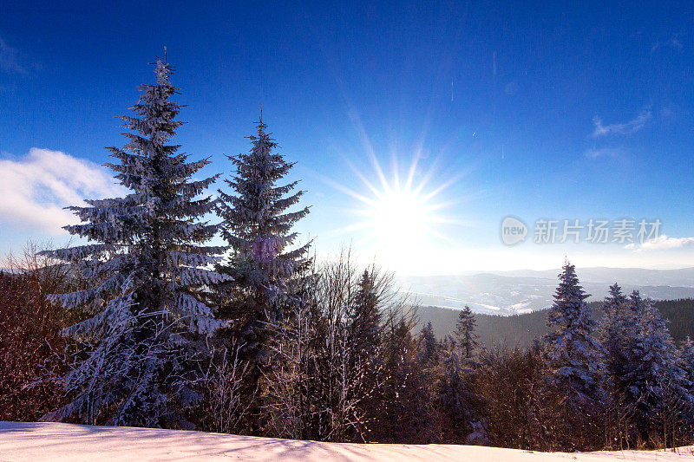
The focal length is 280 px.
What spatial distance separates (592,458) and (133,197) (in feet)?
47.4

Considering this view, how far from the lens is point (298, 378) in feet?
23.5

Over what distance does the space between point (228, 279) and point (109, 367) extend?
4187 mm

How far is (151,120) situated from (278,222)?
20.9ft

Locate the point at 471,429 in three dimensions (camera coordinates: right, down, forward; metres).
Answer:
(11.83, 18.88, 26.53)

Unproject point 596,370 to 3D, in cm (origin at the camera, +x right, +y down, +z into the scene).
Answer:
(1639, 918, 1834)

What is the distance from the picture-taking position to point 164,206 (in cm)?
1023

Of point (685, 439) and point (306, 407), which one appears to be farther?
point (685, 439)

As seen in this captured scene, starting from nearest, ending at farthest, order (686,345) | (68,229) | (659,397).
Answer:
1. (68,229)
2. (659,397)
3. (686,345)

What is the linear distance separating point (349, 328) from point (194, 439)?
6.57 m

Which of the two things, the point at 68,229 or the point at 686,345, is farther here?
the point at 686,345

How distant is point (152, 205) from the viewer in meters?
9.66

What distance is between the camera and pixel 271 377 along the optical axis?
387 inches

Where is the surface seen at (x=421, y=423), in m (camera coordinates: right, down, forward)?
(4.28, 11.10, 16.09)

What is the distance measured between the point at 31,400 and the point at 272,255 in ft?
29.6

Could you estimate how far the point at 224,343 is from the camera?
1157cm

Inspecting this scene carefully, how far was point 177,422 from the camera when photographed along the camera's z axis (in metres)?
9.34

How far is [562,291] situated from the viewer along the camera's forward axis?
64.4 ft

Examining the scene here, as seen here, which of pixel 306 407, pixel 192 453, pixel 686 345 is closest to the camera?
pixel 192 453

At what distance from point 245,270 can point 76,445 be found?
9.80m

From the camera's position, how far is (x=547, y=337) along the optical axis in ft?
65.0

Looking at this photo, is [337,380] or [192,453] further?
[337,380]

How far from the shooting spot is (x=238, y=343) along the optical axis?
39.2ft
